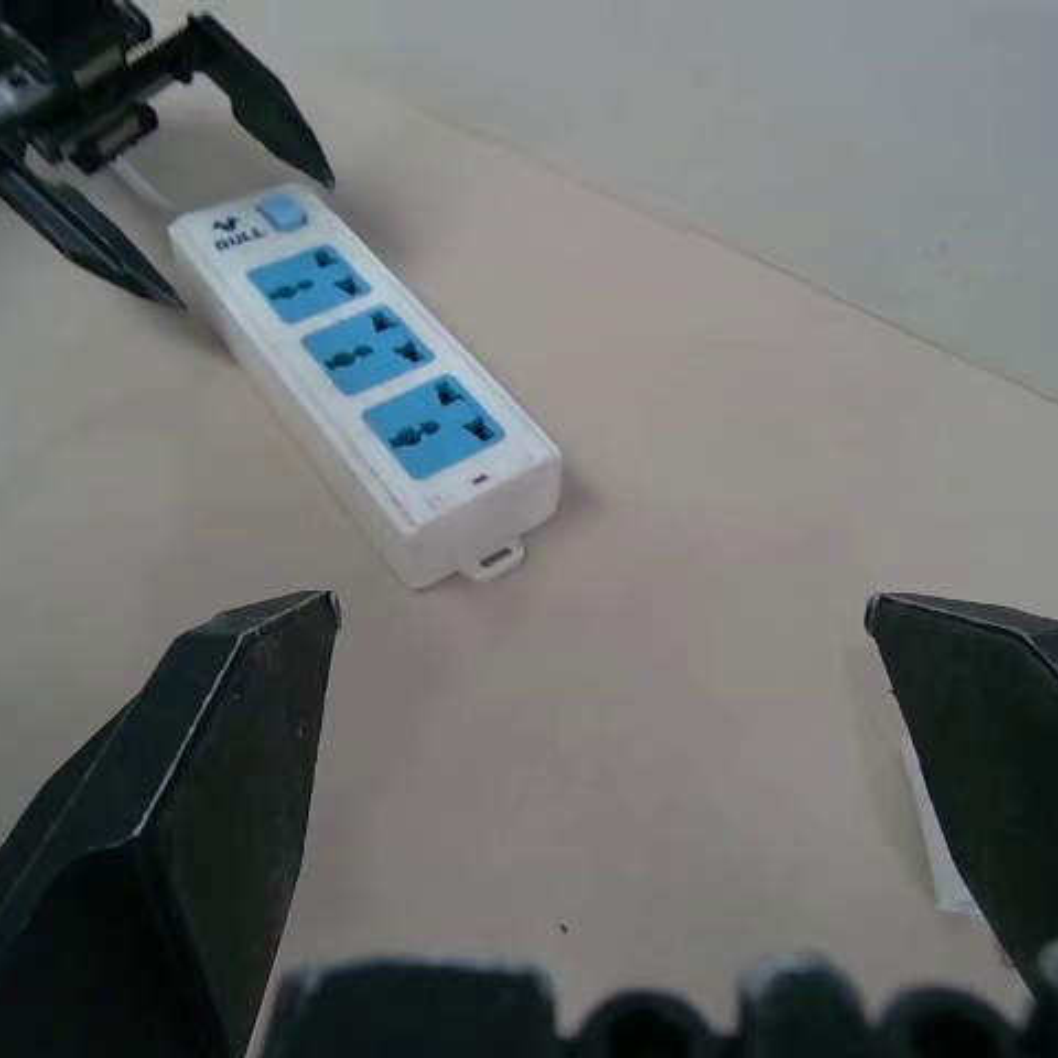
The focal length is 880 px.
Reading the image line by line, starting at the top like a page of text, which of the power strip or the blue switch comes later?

The power strip.

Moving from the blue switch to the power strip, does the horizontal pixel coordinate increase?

Yes.

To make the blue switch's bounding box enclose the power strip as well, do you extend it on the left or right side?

Right.

